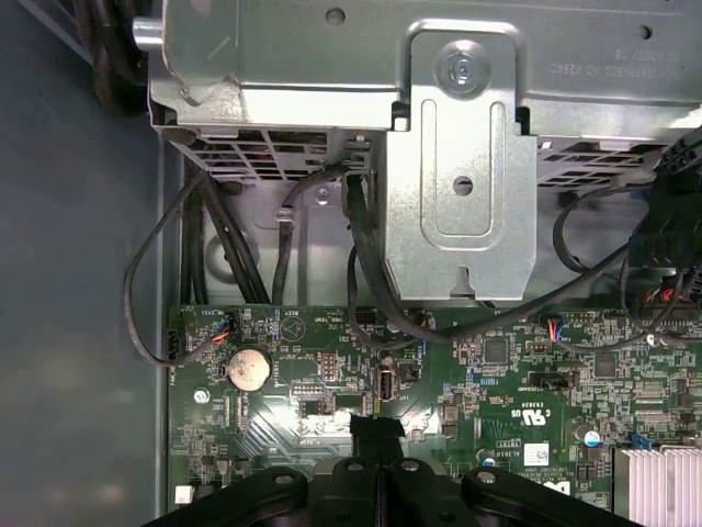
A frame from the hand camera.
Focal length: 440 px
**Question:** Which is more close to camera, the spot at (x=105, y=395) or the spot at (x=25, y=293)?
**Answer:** The spot at (x=25, y=293).

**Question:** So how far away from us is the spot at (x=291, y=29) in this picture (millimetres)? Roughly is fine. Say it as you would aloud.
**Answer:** One hundred thirty-three millimetres.

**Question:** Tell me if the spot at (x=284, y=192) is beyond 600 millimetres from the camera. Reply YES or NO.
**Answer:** NO.

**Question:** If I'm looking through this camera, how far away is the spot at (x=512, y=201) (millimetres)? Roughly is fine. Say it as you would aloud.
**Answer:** One hundred thirty-seven millimetres.

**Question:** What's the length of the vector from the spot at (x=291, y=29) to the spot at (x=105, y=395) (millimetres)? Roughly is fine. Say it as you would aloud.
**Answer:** One hundred forty-three millimetres.

